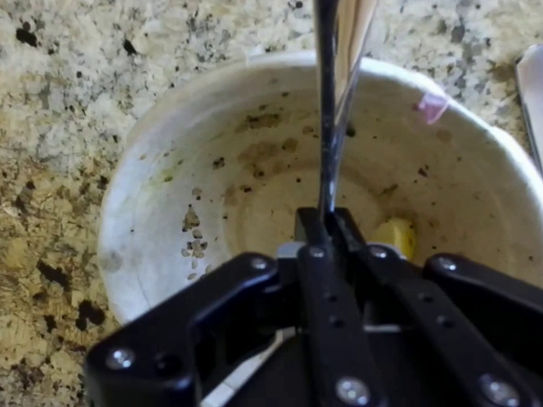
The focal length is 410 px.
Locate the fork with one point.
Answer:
[330,135]

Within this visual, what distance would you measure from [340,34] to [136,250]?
148mm

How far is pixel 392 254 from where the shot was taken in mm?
130

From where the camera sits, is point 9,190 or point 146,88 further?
point 9,190

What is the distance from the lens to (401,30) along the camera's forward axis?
0.233 m

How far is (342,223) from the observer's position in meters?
0.157

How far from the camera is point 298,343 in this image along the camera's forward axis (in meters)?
0.091

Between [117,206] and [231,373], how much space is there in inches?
4.41

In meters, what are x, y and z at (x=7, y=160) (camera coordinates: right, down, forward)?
(-0.196, -0.032, 0.298)

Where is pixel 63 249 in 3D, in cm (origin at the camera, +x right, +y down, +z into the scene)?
(-15.6, 3.5, 30.4)

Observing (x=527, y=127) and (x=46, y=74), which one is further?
(x=46, y=74)

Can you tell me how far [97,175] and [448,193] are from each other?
0.735 ft

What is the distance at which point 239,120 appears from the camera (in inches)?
7.75

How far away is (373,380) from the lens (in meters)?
0.071

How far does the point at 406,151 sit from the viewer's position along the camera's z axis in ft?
0.665

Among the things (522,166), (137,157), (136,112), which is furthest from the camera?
(136,112)

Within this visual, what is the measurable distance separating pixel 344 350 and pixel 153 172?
0.145 m

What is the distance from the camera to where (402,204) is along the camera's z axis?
22.6cm
